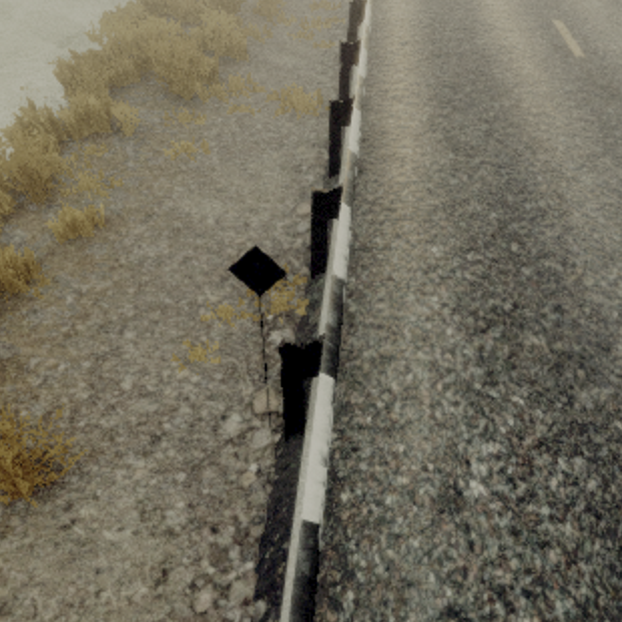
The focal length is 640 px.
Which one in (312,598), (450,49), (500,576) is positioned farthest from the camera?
(450,49)

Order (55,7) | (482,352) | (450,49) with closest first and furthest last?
(482,352)
(450,49)
(55,7)

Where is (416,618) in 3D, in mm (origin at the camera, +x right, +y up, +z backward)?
(554, -1631, -3141)

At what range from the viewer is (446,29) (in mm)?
12196

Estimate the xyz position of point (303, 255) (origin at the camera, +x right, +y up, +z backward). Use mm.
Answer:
(-30, 481, -6386)

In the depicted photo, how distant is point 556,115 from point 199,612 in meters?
7.99

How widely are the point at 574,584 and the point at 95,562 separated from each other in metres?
2.75

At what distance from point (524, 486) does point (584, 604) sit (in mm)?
845

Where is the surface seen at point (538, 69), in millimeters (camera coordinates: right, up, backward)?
(3631, 3711, -10446)

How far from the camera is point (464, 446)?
4110 millimetres

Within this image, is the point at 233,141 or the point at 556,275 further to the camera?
the point at 233,141

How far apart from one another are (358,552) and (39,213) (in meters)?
5.14

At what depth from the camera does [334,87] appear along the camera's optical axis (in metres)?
10.2

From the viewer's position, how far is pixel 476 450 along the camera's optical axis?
4.07 meters

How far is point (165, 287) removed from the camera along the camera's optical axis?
601 cm

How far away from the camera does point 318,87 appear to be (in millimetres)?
10269

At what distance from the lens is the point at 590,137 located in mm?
8288

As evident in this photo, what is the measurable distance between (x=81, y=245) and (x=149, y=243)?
2.00 ft

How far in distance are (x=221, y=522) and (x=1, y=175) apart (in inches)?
210

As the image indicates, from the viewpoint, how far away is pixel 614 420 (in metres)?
4.22

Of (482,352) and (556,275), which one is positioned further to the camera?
(556,275)

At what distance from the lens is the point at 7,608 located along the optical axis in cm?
351

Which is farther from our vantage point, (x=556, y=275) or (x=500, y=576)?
(x=556, y=275)
